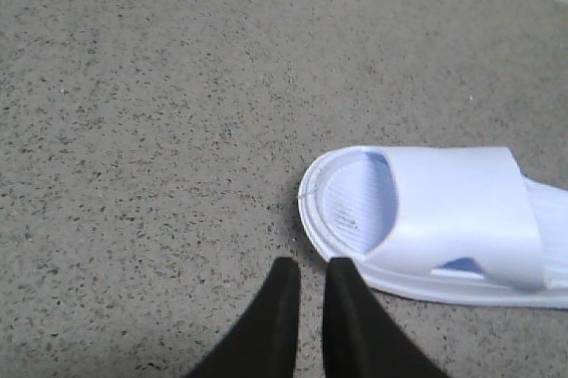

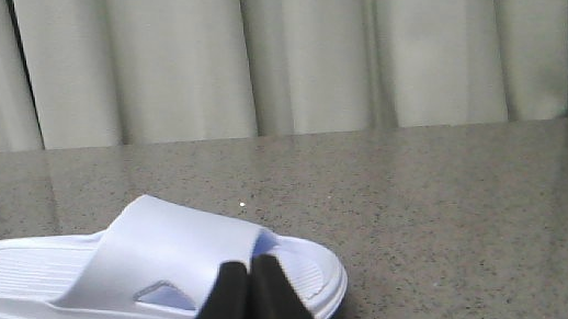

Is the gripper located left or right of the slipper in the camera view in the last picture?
Right
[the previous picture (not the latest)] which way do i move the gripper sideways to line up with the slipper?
Right
